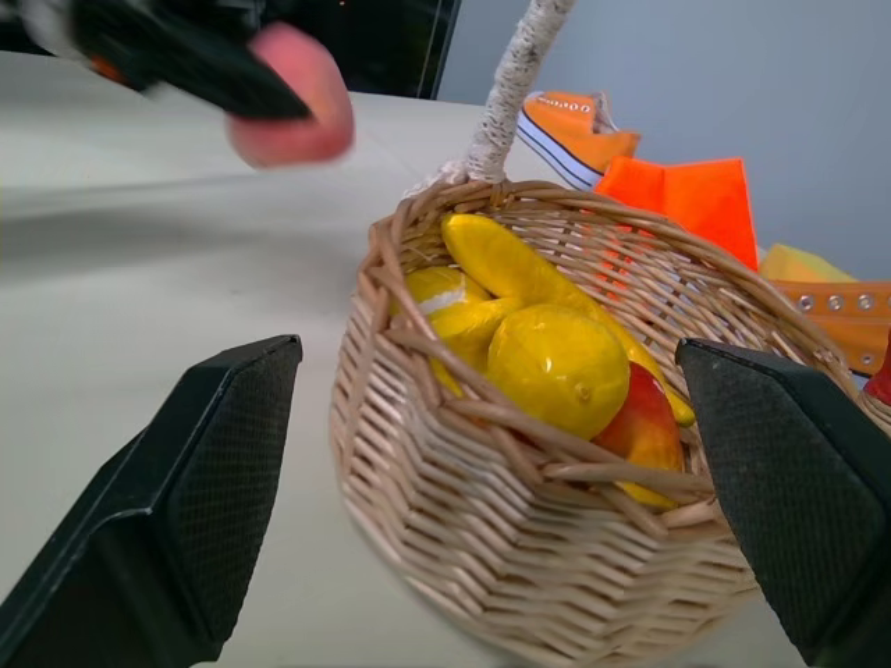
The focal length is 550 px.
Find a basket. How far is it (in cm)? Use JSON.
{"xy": [499, 514], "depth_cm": 16.3}
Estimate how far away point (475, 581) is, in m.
0.181
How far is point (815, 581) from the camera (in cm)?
6.5
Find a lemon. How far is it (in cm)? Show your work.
Position in the image: (558, 362)
Endpoints: (495, 334), (624, 398)
Apparent span = √((624 - 495)² + (398 - 334)²) = 144 px
Actual span ≈ 5.3 cm
Depth = focal length × actual span / apparent span = 550 × 5.3 / 144 = 20.2 cm
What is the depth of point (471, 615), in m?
0.190
